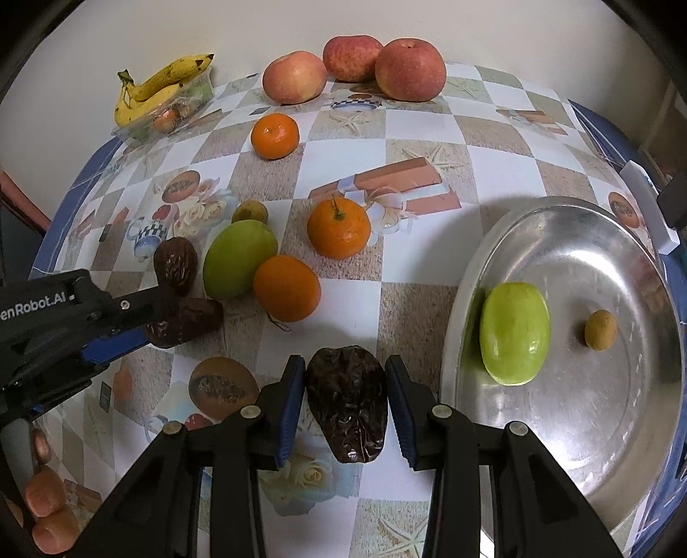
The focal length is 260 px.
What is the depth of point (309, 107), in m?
0.233
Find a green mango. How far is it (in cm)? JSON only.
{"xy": [514, 322], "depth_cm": 10.1}
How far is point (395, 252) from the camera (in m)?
0.158
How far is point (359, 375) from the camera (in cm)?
10.6
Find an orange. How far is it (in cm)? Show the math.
Position in the image: (287, 287)
Edge pixels: (264, 261), (309, 315)
Apparent size = sqrt((309 - 264)^2 + (315 - 261)^2) = 70 px
True size ≈ 3.6 cm
Distance from the camera = focal length * true size / apparent size = 260 * 3.6 / 70 = 13.4 cm
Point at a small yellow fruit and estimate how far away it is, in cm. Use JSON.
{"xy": [253, 210], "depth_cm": 16.1}
